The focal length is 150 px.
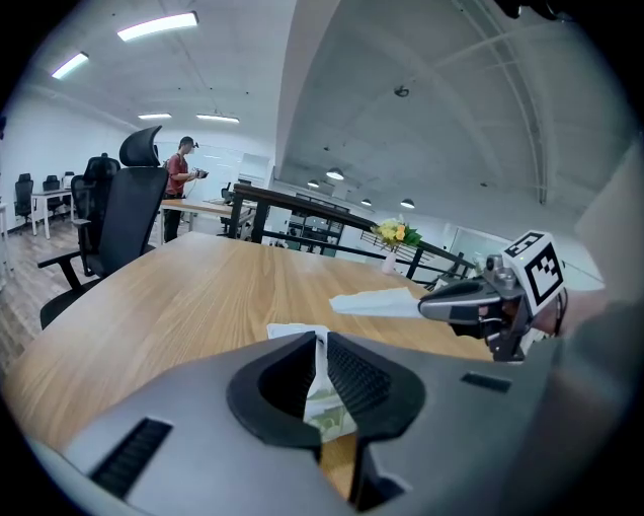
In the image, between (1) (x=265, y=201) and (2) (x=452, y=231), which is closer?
(1) (x=265, y=201)

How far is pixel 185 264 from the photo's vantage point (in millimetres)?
339

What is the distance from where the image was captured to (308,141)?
409.4 cm

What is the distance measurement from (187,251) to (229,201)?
2.126m

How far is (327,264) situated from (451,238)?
20.034ft

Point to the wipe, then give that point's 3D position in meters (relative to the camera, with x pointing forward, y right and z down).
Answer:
(376,301), at (0.198, 0.074, 0.059)

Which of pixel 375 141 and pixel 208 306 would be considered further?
pixel 375 141

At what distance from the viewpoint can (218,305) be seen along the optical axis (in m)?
0.255

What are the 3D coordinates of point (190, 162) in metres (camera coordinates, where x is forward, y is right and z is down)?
(3.281, -3.915, -2.841)

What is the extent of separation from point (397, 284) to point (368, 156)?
4872 mm

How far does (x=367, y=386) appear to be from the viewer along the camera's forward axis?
6.2 centimetres

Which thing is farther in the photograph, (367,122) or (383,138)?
(383,138)

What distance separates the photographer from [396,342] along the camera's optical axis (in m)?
0.296

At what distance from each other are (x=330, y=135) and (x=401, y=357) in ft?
16.218

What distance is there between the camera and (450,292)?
187mm

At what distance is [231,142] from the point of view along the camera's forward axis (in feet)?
11.876

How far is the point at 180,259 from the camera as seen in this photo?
0.349 meters

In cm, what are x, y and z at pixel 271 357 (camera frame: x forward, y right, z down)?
(6.6, -2.5, 4.9)
